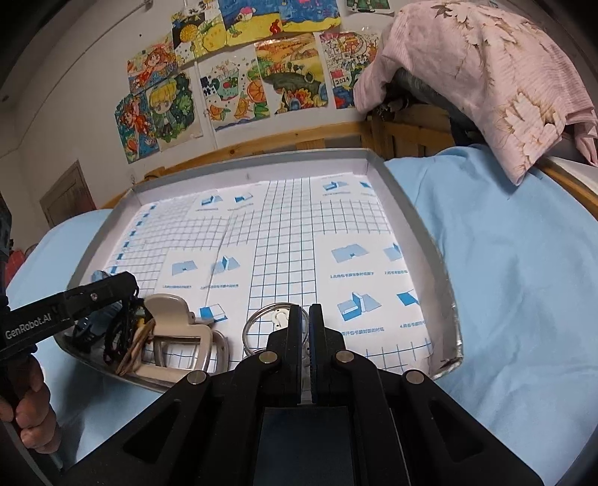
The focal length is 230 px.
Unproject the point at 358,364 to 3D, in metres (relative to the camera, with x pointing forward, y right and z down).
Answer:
(0.073, 0.020, 0.040)

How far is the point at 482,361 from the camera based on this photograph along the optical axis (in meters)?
0.083

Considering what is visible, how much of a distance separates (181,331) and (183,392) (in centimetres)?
6.6

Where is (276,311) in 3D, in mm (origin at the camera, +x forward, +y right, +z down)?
(149, -16, 39)

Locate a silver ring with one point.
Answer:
(258, 329)

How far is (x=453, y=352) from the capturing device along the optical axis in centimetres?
8.6

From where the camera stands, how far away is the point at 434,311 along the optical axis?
119mm

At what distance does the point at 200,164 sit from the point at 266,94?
43.1 cm

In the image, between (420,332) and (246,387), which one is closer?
(246,387)

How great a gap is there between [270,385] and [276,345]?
0.075ft

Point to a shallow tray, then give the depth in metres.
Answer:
[407,209], 0.170 metres

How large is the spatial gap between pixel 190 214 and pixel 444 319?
264 millimetres

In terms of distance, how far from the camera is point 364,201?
22.2cm

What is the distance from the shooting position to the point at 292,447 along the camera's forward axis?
3.29 inches

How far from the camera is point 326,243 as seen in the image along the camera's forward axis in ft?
0.612

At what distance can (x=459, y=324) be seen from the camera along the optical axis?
9.2 cm

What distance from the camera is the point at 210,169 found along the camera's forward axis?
27.3cm

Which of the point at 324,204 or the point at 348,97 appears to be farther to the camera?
the point at 348,97

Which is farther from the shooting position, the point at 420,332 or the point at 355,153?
the point at 355,153
